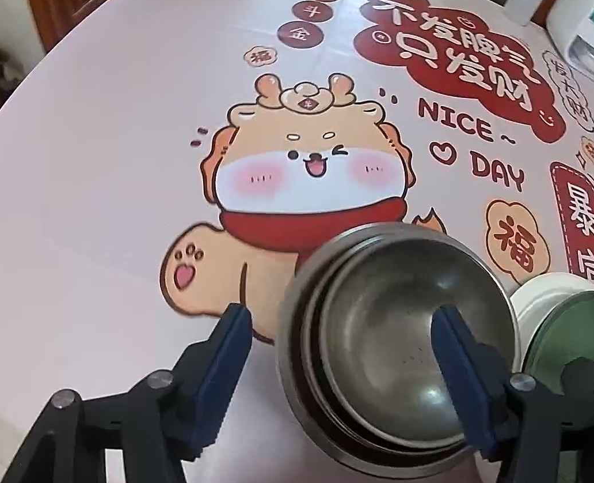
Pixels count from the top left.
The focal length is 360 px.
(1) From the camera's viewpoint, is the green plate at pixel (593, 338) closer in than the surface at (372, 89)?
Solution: Yep
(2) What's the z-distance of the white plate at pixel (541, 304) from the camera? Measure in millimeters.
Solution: 238
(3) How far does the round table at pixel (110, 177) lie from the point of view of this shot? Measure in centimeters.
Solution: 26
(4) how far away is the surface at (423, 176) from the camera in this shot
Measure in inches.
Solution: 12
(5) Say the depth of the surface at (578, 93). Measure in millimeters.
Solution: 435
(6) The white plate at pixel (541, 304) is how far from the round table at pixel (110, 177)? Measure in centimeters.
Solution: 37
